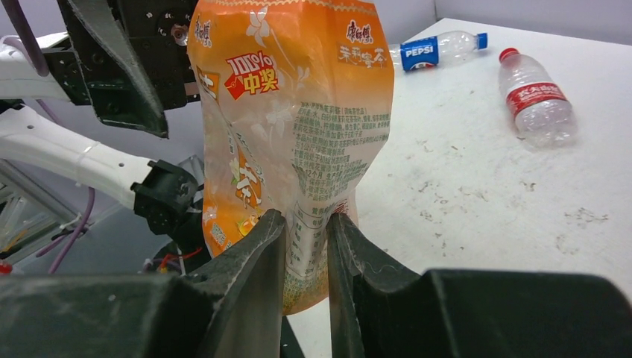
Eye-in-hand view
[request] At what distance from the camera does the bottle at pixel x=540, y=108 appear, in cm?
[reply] 43.8 cm
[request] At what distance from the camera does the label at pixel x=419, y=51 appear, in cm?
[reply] 67.4 cm
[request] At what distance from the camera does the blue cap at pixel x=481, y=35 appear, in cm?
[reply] 64.5 cm
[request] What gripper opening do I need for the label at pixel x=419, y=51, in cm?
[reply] 7.4 cm
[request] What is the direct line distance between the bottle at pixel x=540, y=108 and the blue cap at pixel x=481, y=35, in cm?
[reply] 28.3 cm
